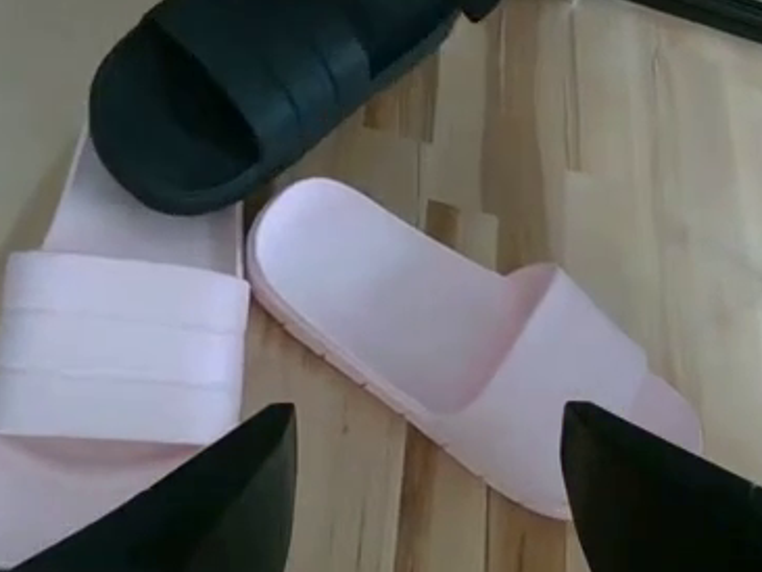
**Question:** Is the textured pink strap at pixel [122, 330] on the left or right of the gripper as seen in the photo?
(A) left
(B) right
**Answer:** A

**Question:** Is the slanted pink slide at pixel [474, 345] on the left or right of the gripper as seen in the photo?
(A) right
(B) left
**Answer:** A

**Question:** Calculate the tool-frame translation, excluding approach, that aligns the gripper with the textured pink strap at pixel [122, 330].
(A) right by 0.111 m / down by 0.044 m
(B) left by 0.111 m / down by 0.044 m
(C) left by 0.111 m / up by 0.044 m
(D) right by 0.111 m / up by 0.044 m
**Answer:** B

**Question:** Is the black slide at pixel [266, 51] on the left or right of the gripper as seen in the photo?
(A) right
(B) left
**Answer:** B

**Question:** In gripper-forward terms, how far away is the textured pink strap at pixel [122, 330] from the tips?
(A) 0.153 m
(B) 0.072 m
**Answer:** A

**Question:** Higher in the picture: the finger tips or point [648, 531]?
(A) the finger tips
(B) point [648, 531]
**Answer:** A

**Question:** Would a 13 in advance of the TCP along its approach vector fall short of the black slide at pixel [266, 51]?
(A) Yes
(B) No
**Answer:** B

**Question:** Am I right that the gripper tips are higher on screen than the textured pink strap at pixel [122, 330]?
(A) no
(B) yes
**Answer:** A

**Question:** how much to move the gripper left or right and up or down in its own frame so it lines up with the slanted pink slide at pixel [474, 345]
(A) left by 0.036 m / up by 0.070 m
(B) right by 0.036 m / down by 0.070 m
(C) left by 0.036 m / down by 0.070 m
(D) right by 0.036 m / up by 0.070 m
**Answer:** B

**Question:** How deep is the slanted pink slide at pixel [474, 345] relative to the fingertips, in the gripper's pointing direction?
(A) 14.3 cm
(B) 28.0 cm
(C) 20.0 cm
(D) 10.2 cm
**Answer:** C

